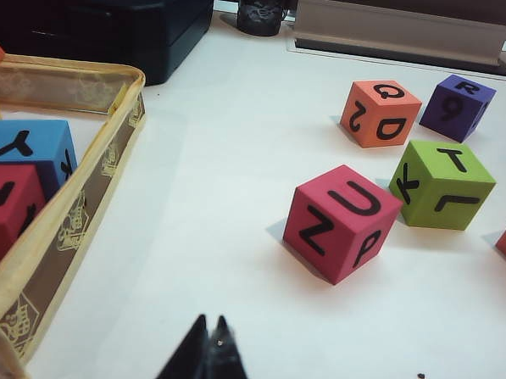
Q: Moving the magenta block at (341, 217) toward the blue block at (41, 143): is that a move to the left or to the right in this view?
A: Left.
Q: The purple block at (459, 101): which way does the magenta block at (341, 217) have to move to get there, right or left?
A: Right.
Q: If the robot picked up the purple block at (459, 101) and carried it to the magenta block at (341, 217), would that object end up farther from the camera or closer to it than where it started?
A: Closer.
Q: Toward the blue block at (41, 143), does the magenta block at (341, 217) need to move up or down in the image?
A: Up.
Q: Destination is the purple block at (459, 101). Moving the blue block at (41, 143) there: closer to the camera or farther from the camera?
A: Farther.
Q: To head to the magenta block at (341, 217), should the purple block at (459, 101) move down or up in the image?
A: Down.
